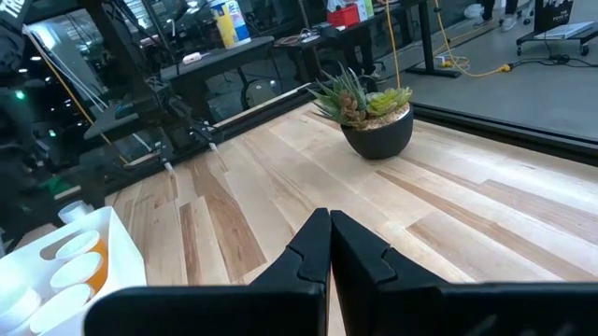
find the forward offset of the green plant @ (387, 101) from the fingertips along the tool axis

About 12.5 in.

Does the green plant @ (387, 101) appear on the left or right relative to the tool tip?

Right.

